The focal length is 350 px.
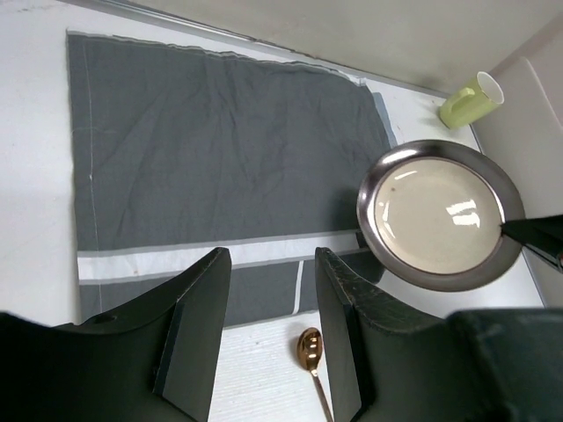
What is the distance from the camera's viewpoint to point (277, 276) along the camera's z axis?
1.479ft

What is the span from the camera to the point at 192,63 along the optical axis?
1.682 ft

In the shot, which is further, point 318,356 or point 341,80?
point 341,80

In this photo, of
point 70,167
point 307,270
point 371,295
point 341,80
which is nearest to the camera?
point 371,295

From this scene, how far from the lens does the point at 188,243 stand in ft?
1.35

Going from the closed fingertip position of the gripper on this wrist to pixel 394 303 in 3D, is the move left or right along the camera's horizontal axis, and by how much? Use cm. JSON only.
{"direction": "right", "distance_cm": 3.3}

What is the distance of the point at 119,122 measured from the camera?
0.43 meters

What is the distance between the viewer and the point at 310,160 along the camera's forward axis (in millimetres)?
550

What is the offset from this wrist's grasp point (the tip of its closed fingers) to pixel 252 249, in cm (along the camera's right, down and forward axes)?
(-3.5, 2.7, 30.0)

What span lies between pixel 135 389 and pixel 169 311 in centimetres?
2.0

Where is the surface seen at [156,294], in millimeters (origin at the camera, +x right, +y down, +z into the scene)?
(-34, 21, 92)

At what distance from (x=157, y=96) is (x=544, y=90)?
0.81m

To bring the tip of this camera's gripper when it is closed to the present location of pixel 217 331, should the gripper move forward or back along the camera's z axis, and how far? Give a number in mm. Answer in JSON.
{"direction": "back", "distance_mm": 26}

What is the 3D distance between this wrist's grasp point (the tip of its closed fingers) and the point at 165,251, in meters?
0.28

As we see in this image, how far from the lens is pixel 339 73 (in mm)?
661

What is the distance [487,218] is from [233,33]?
0.51 m

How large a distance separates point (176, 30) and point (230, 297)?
16.78 inches

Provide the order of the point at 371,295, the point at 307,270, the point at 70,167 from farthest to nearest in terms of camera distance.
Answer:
the point at 307,270 > the point at 70,167 > the point at 371,295

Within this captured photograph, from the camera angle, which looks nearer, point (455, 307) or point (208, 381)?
point (208, 381)

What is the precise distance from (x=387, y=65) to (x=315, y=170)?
38.1 cm

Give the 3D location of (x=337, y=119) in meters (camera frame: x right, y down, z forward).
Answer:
(0.096, -0.174, 0.616)

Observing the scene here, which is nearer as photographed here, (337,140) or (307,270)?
(307,270)

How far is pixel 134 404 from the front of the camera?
62 mm

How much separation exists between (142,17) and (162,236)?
0.36 metres

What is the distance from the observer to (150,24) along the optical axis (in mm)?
523

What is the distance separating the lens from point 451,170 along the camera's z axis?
50.1 cm

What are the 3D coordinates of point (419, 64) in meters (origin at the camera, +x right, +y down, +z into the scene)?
(0.307, -0.344, 0.775)
